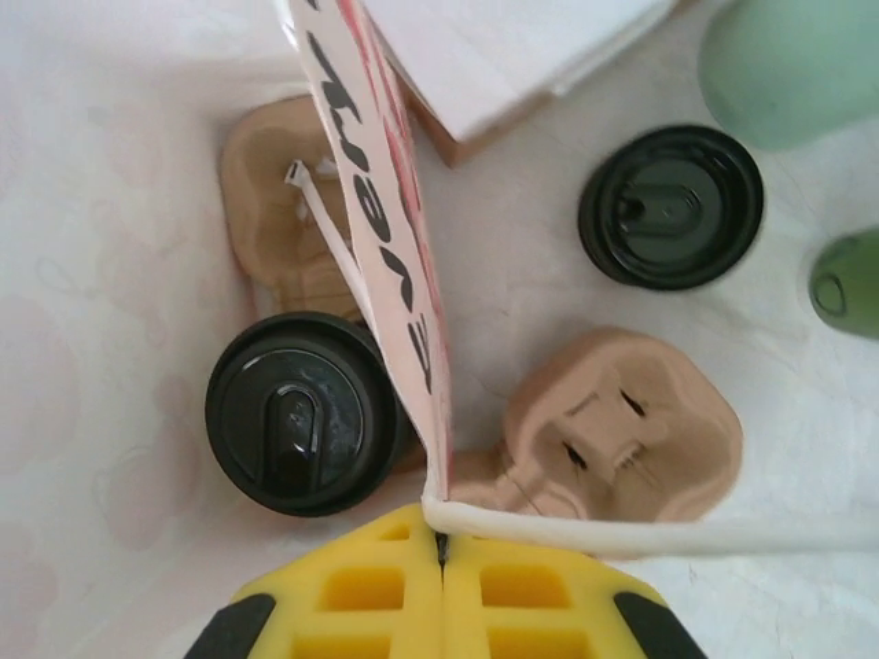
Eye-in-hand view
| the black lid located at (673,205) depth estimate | 30 centimeters |
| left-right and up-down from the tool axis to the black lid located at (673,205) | 13 centimeters to the right, 0 centimeters up |
